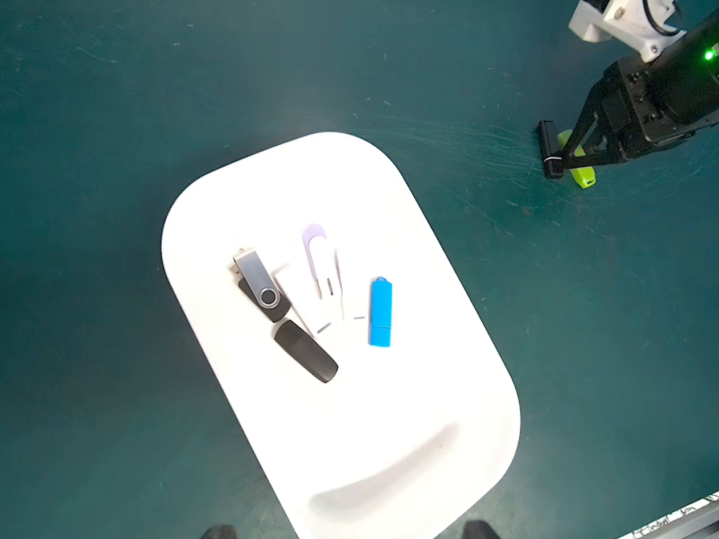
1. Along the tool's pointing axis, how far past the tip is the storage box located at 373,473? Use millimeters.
134 millimeters
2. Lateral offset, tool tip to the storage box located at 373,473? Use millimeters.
right by 14 millimeters
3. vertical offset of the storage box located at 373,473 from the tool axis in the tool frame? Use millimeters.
down by 146 millimeters
